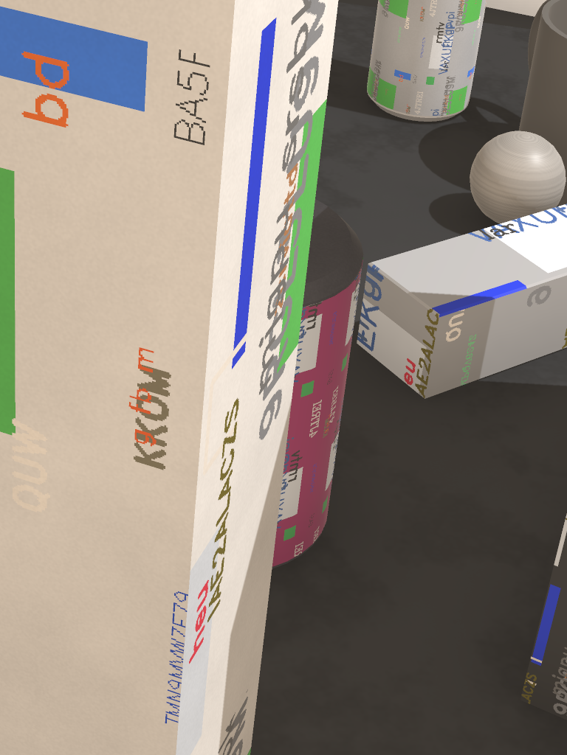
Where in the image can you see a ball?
[517, 176]

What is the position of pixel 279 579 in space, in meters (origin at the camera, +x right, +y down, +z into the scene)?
(-0.001, 0.066, 0.526)

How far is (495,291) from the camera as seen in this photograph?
24.09 inches

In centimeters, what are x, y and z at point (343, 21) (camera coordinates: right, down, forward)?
(3.4, -20.2, 91.4)

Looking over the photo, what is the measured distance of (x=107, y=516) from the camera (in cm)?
31.9

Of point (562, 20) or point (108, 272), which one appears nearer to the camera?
point (108, 272)

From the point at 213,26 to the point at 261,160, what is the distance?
1.51 inches

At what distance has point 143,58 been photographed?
0.263 metres

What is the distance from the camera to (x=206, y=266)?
0.917ft

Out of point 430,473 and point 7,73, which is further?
point 430,473

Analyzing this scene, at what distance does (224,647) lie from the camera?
1.198 feet

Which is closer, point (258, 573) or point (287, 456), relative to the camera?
point (258, 573)

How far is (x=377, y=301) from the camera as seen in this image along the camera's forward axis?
0.624 m

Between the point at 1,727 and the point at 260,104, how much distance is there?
0.165 metres

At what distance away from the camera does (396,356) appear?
0.623 metres

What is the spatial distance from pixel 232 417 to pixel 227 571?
0.150 ft

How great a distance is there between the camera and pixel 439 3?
0.777 metres

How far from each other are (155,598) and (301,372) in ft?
0.538
